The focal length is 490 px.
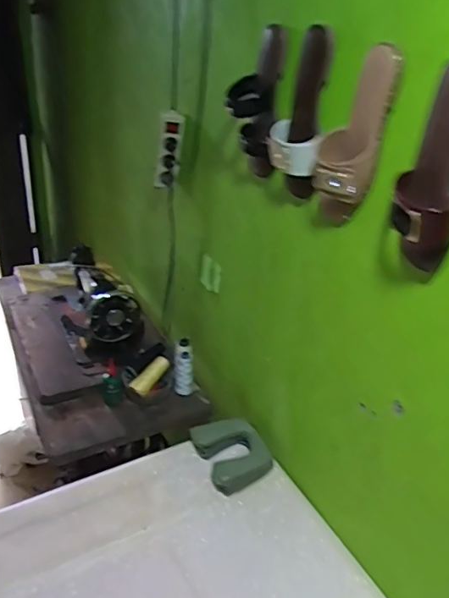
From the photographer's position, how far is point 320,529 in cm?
92.2

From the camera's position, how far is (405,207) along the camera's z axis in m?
0.553

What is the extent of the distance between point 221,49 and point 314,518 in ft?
2.942

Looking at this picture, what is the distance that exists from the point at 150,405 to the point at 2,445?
0.945 meters

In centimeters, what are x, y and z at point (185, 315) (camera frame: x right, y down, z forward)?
(-11.2, 4.8, 137.8)

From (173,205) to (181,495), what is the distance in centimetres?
71.4

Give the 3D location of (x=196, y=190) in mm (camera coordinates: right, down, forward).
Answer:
(-68, -261, 1166)

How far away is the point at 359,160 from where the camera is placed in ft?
2.086

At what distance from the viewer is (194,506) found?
93.5cm

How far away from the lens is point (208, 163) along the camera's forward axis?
3.541ft

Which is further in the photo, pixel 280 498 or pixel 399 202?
pixel 280 498

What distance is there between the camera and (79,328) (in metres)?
1.394

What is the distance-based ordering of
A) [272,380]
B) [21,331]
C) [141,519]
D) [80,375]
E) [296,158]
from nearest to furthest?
[296,158], [141,519], [272,380], [80,375], [21,331]

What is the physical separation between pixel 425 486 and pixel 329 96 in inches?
23.20

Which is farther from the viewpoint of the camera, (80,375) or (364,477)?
(80,375)

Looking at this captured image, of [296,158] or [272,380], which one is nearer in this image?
[296,158]

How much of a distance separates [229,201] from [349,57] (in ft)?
1.523

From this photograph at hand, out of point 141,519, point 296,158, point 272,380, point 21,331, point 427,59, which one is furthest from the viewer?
point 21,331

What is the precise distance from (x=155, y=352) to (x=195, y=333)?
15.0 cm

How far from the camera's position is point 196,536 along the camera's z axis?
883mm

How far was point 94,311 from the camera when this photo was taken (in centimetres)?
118.1

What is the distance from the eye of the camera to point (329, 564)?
86.3 cm

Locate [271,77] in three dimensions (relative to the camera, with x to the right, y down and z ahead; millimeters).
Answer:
(76, -359, 781)
